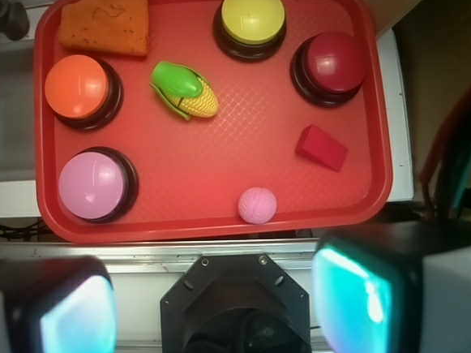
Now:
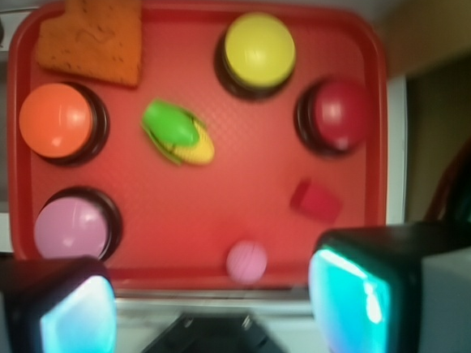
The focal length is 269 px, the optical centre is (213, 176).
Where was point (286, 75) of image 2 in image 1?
[279, 33]
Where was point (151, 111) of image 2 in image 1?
[158, 69]
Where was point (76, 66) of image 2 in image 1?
[93, 41]
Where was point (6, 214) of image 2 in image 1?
[34, 180]
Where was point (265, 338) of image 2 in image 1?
[283, 278]
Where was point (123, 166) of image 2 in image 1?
[137, 127]
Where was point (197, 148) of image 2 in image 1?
[202, 100]
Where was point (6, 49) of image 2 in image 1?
[32, 37]
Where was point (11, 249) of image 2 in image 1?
[38, 211]
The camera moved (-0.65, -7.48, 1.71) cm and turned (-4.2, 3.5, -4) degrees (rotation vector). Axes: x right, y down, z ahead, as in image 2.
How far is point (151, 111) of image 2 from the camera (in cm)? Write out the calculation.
In image 1: (158, 69)
Lens distortion: small
Corrected for the turn = (158, 69) rotated by (4.2, -3.5, 4) degrees = (147, 39)
Disparity in y = 39 - 111 = -72 px
Pixels from centre = 39 - 176 = -137 px
Depth = (focal length * move down - pixels from centre * move ahead) / disparity = (269 * (-7.48) - (-137) * 1.71) / (-72) = (-2012.12 - (-234.27)) / (-72) = -1777.85 / (-72) = 24.7 cm
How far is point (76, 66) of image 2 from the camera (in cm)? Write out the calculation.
In image 1: (93, 41)
Lens distortion: too large to triangulate
Depth ≈ 25.4 cm
